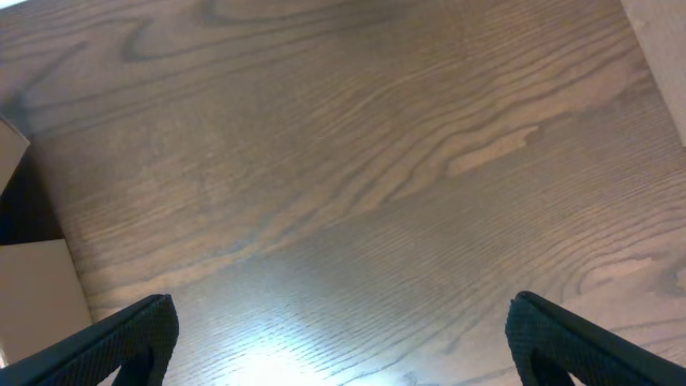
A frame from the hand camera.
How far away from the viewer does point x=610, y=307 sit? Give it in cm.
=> 39.1 cm.
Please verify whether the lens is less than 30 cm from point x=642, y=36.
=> No.
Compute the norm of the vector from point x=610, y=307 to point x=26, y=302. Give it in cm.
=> 58.7 cm.
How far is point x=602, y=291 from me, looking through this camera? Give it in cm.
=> 39.2 cm.
